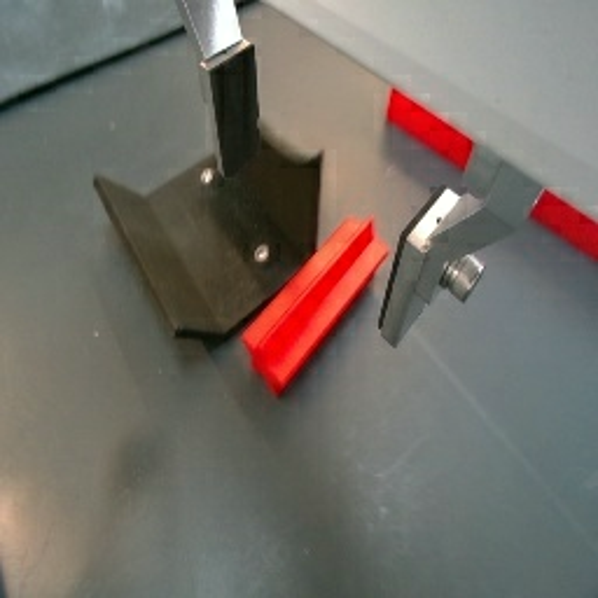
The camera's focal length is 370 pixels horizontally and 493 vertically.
the fixture at pixel (211, 234) depth from viewpoint (inches)	10
point-to-point distance point (475, 300)–point (388, 237) (inches)	3
point (120, 496) z-depth (inches)	8
